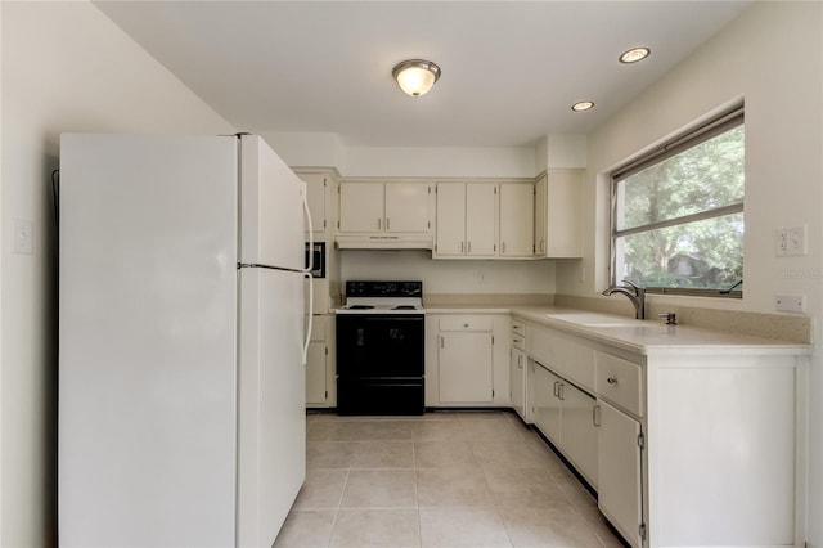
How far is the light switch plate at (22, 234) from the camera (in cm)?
124.6
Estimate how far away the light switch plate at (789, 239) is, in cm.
138.2
